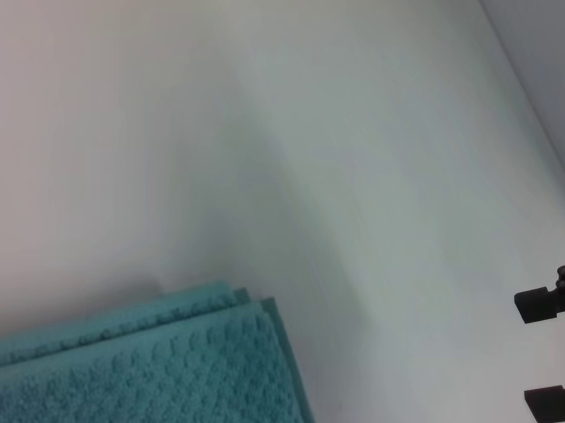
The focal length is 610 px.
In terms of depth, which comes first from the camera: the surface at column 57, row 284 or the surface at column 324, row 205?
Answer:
surface at column 57, row 284
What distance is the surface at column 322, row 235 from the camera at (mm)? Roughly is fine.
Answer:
285
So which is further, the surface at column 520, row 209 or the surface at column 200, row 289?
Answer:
surface at column 520, row 209
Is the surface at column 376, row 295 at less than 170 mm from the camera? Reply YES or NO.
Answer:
NO.
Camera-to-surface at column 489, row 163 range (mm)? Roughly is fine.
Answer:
377
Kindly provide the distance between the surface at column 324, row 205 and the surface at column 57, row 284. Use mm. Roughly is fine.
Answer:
126
